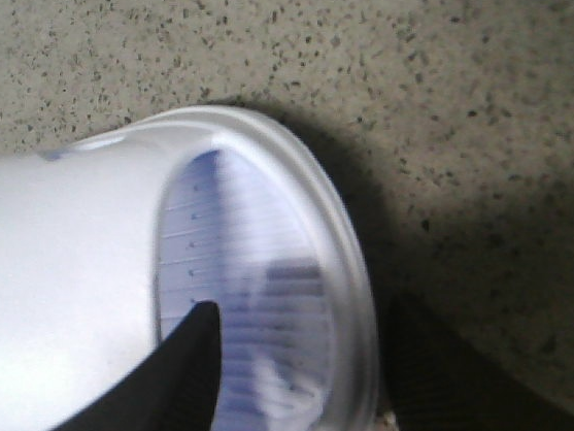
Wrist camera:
Prompt: What's the camera depth reading for the spot at (212, 404), in centimetres?
Response: 10 cm

Prompt: What's the camera depth reading for the spot at (110, 50), in centimetres?
Response: 20 cm

Prompt: What's the camera depth reading for the spot at (182, 328), in centimetres?
Response: 10 cm

Prompt: What's the camera depth reading for the spot at (148, 174), in centimetres?
Response: 13 cm

Prompt: What's the camera depth reading for the spot at (109, 378), in centimetres?
Response: 12 cm

Prompt: What's the camera depth reading for the spot at (268, 195), in centimetres?
Response: 13 cm

